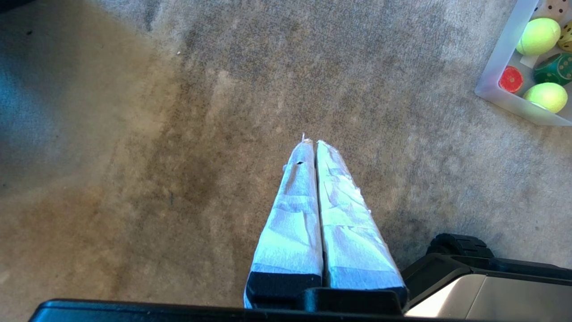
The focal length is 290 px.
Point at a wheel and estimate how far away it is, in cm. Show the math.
Pixel: (452, 244)
Opposite edges: (430, 243), (487, 247)
Apparent size = √((487 − 430)² + (247 − 243)²) = 57 px
Real size ≈ 10.3 cm
Depth = focal length × real size / apparent size = 290 × 10.3 / 57 = 52.4 cm
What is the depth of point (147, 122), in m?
0.565
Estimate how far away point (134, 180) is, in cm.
56.5
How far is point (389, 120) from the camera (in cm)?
57.4
